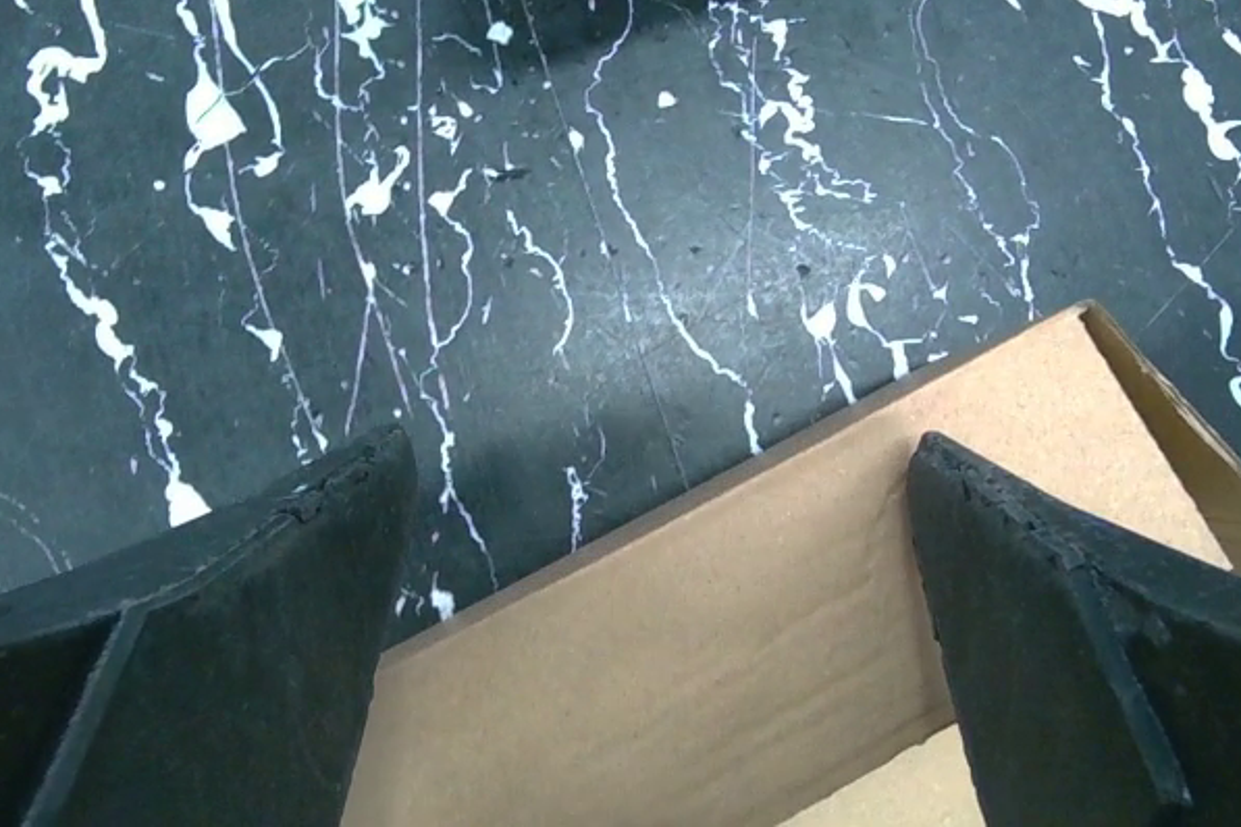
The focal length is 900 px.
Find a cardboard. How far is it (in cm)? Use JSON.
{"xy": [693, 676], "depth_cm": 14.4}
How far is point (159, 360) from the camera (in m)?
0.233
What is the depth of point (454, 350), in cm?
23.8
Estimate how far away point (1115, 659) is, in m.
0.080
